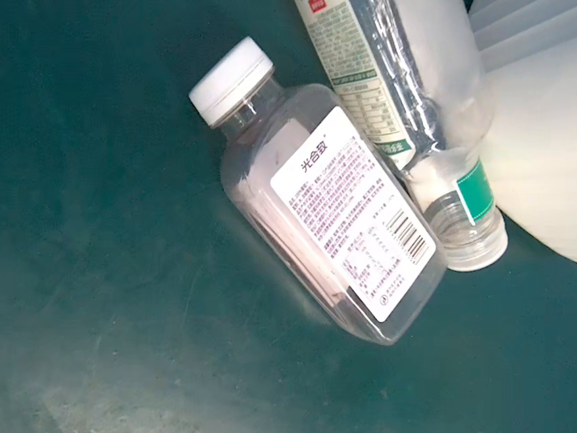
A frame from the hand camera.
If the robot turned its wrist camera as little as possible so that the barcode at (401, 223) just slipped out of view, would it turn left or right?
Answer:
left
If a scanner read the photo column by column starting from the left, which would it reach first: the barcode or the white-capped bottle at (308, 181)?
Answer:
the white-capped bottle
